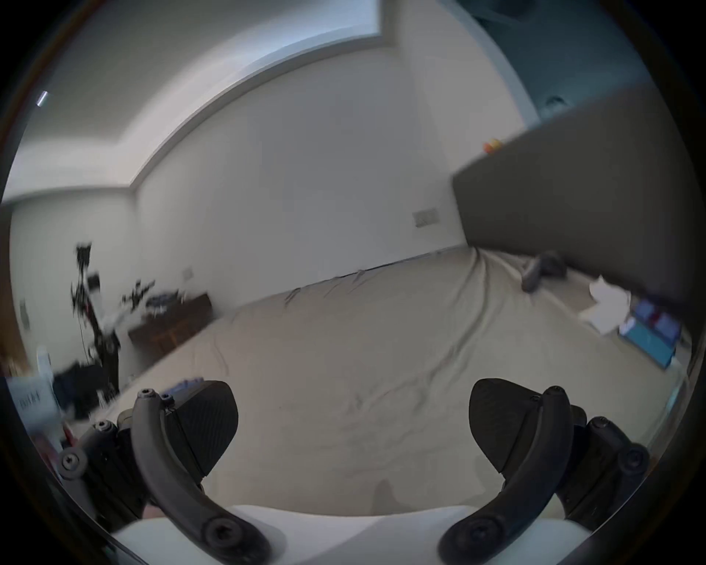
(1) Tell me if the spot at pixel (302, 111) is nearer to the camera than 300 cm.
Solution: Yes
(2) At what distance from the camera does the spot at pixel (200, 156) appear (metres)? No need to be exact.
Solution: 1.35 m
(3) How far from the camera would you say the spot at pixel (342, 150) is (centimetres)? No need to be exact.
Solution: 128 cm
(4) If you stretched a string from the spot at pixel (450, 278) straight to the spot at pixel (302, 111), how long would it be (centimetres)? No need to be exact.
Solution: 157 cm
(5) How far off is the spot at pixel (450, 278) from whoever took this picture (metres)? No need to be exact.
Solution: 0.79 m
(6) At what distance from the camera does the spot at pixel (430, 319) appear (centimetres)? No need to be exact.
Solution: 55 cm
